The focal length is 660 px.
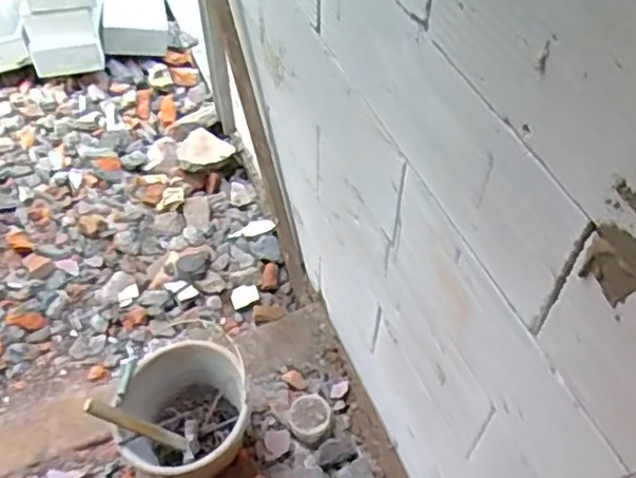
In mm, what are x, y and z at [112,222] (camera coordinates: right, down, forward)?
(-587, -49, 1892)

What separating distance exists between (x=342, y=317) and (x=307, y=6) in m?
0.74

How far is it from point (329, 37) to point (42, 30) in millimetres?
1321

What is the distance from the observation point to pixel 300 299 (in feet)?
5.91

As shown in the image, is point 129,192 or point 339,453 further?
point 129,192

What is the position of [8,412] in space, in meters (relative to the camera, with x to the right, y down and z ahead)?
(-0.725, 0.405, 1.576)

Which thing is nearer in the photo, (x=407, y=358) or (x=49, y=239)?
(x=407, y=358)

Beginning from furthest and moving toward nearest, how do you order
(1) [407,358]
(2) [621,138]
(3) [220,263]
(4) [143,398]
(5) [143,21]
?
(5) [143,21] > (3) [220,263] > (4) [143,398] > (1) [407,358] > (2) [621,138]

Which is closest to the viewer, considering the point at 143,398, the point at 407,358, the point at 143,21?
the point at 407,358

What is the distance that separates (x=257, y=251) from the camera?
6.043 feet

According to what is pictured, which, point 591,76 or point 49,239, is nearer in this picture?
point 591,76

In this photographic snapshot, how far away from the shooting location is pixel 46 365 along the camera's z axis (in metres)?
1.64

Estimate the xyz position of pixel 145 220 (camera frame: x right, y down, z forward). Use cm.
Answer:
(-49.4, -5.5, 189.2)

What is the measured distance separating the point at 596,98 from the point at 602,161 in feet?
0.17

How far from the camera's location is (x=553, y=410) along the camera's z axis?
0.77 meters

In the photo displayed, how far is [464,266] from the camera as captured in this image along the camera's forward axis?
0.84 m

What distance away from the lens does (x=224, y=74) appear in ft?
6.34

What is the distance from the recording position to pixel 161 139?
2.06 meters

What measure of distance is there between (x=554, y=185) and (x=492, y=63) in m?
0.14

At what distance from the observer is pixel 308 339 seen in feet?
5.48

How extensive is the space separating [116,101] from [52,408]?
1.06 m

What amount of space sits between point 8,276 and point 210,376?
0.66m

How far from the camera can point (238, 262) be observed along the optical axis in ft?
6.01
